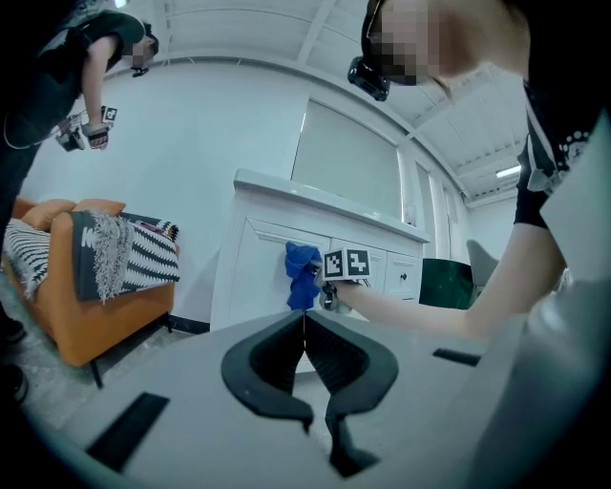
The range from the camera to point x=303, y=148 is 124.7 cm.
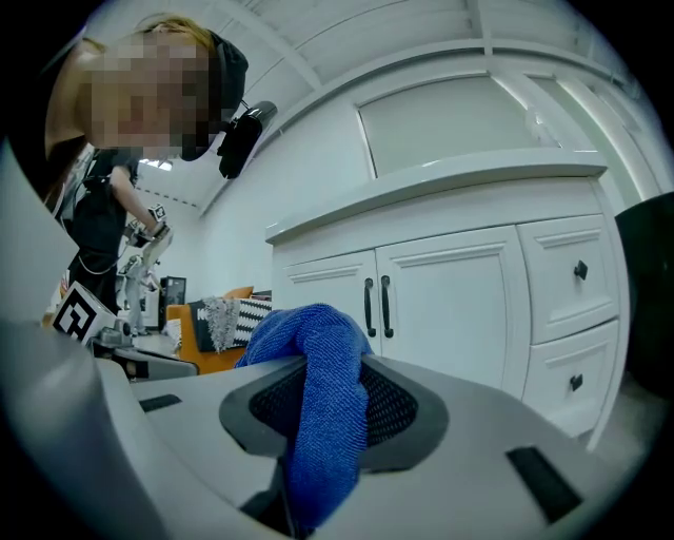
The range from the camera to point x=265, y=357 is 8.9 cm.
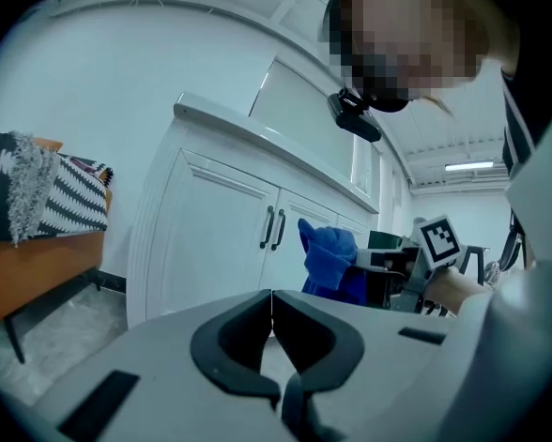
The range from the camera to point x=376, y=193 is 222.9 cm.
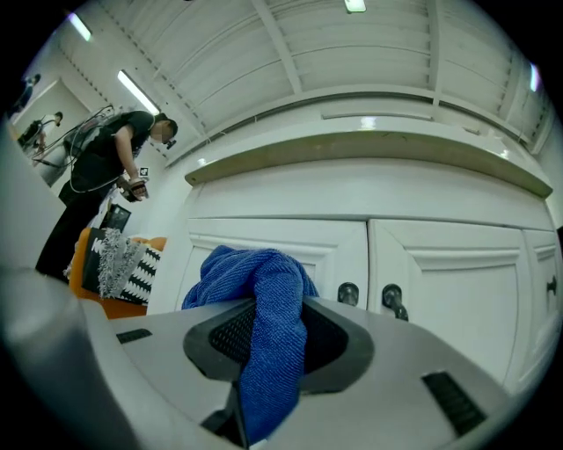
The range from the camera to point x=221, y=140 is 187.5 cm.
